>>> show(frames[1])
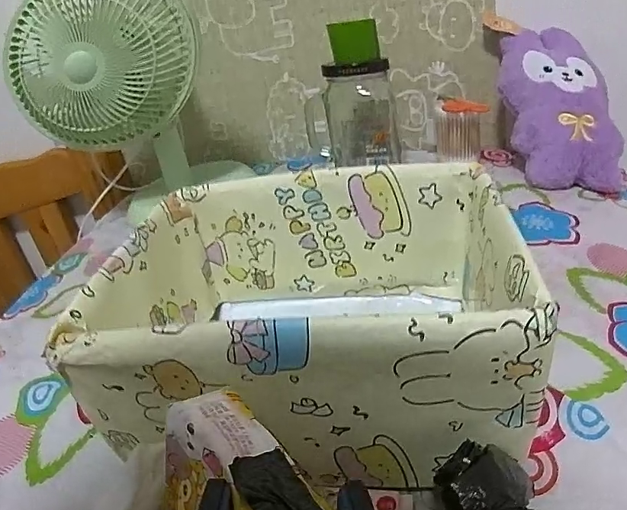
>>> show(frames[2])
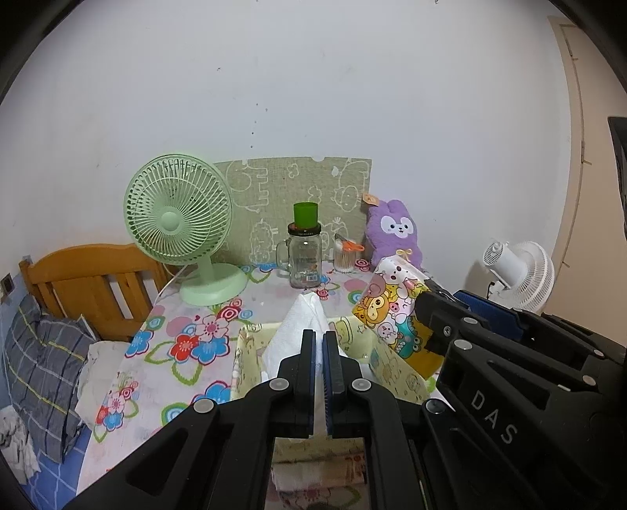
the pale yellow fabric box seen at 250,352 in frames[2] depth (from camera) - 29.2 centimetres.
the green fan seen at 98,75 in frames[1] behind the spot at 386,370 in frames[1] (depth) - 25.5 centimetres.
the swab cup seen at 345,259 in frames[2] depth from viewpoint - 59.9 centimetres.
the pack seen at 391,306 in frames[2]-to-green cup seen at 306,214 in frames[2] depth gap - 33.6 centimetres.
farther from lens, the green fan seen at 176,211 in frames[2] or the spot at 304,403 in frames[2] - The green fan seen at 176,211 in frames[2].
